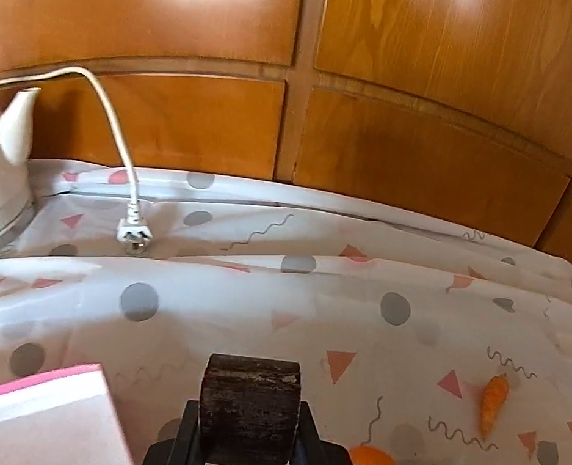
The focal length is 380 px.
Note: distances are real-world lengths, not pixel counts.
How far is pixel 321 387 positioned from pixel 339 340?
0.05 metres

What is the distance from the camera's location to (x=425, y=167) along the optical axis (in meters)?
0.42

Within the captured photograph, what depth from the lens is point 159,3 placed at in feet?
1.04

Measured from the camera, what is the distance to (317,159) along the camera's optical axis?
42.1cm

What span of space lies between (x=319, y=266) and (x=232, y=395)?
236 mm

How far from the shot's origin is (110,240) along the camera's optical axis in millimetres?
338

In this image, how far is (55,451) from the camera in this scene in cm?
16.5

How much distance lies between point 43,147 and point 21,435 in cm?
36.0

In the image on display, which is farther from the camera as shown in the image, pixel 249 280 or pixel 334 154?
pixel 334 154

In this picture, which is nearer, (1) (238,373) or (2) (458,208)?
(1) (238,373)

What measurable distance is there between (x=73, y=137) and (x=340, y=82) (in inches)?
12.26

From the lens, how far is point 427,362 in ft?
0.96

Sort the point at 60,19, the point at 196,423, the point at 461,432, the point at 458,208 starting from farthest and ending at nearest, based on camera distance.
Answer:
the point at 458,208 > the point at 60,19 > the point at 461,432 > the point at 196,423

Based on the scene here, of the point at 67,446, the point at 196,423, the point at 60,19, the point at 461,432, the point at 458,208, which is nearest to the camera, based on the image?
the point at 196,423

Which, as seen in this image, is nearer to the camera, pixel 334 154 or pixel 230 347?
pixel 230 347

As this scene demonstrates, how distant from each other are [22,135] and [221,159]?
221 millimetres

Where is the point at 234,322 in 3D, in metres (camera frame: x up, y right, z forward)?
(-0.070, -0.040, 0.284)

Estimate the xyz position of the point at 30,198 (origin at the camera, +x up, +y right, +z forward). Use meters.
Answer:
(0.054, -0.287, 0.358)

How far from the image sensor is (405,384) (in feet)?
0.89

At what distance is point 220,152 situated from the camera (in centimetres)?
41.6

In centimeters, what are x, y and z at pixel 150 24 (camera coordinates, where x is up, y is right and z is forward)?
(22.4, -12.9, 33.0)

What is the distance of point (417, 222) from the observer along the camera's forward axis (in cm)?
43.5

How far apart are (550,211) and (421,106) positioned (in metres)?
0.25
